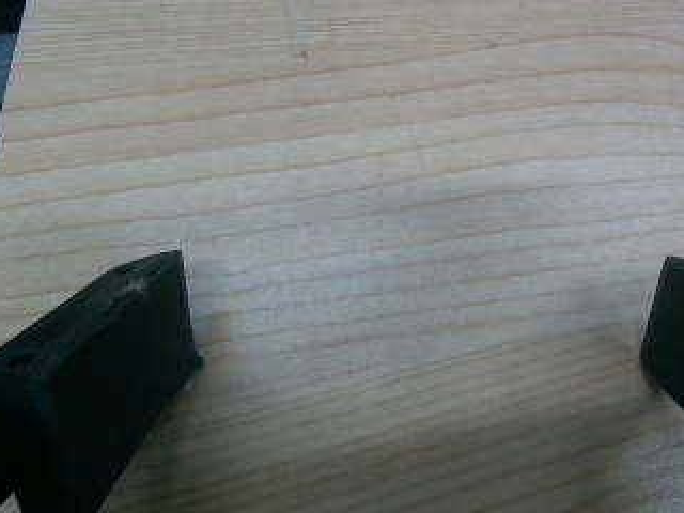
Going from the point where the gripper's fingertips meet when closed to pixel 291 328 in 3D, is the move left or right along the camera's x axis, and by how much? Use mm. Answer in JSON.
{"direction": "left", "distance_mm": 28}

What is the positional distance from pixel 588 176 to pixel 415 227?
4.6cm

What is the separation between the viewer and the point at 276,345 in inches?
3.93

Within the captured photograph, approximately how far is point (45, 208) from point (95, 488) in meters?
0.080

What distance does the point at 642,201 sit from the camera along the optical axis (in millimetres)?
107

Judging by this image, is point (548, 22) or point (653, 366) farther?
point (548, 22)

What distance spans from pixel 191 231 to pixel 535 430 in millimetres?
87

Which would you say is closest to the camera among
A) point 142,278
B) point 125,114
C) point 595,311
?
point 142,278

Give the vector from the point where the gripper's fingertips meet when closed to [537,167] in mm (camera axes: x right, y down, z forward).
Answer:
(32, -30, 1)

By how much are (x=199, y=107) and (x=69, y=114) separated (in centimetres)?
3.6

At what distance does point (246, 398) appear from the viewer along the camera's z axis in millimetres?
96

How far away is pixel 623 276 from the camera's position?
100 millimetres

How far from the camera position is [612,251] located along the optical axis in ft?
0.337

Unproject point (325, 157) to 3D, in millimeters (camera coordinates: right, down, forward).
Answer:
(-4, -25, 119)

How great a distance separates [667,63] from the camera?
12.5cm

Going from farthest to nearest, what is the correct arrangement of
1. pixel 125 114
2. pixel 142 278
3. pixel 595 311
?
1. pixel 125 114
2. pixel 595 311
3. pixel 142 278

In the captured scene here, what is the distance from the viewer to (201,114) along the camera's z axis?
12.8 cm

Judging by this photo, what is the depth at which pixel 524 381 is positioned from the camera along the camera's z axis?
93 millimetres

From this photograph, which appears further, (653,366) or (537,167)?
(537,167)

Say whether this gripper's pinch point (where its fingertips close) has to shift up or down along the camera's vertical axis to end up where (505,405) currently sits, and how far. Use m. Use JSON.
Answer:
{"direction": "down", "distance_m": 0.022}

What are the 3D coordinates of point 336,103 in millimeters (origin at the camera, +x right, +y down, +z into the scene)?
(-1, -41, 126)

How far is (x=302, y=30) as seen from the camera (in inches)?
5.46

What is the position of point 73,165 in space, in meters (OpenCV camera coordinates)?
(-0.069, -0.023, 0.123)

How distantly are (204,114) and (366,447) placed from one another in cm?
9.4

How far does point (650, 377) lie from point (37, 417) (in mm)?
105

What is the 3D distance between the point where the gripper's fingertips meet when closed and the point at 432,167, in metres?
0.030

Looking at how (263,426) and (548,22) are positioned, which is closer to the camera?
(263,426)
